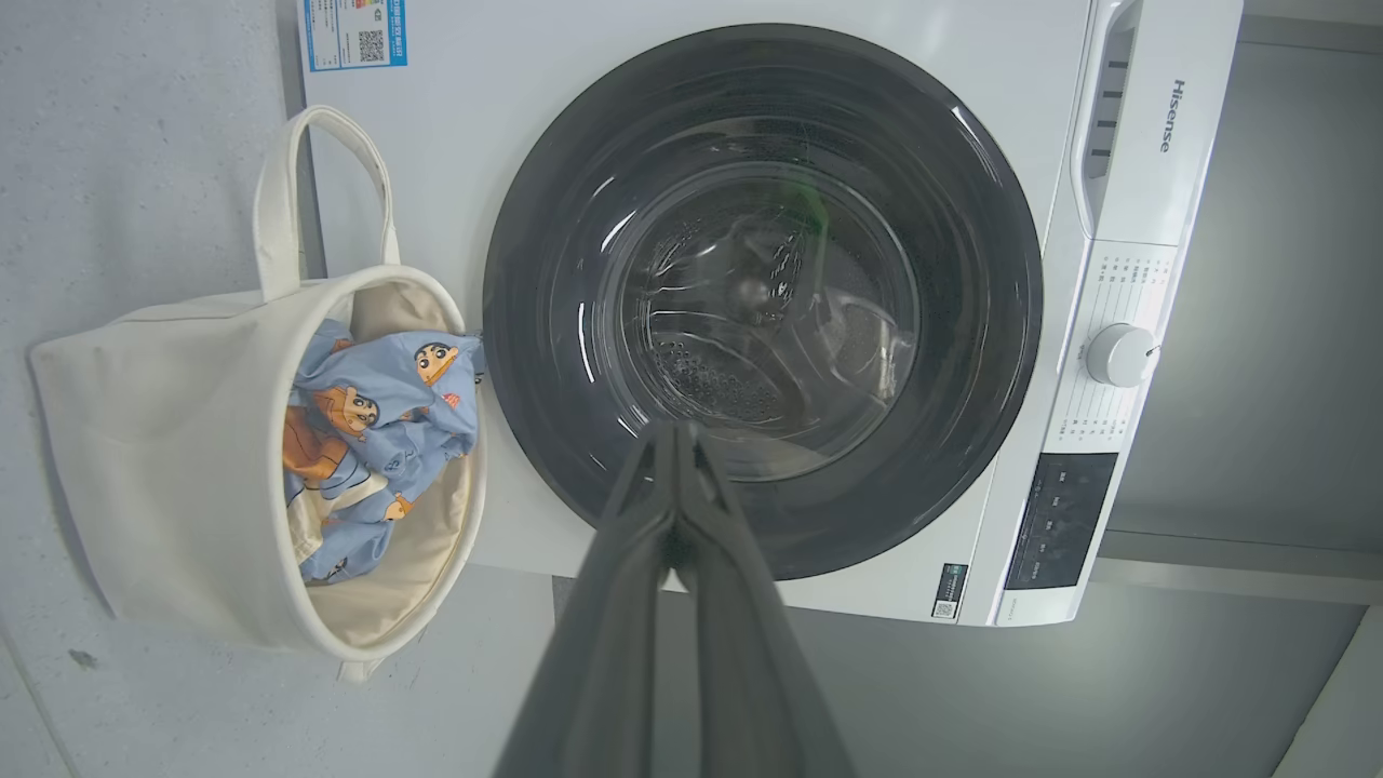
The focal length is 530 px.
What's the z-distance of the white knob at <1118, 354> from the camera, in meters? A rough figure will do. 0.53
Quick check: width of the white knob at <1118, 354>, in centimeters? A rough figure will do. 6
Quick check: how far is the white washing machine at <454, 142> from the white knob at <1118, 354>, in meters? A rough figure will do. 0.71
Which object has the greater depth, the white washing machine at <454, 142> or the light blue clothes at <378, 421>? white washing machine
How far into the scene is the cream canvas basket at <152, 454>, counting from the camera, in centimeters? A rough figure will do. 35
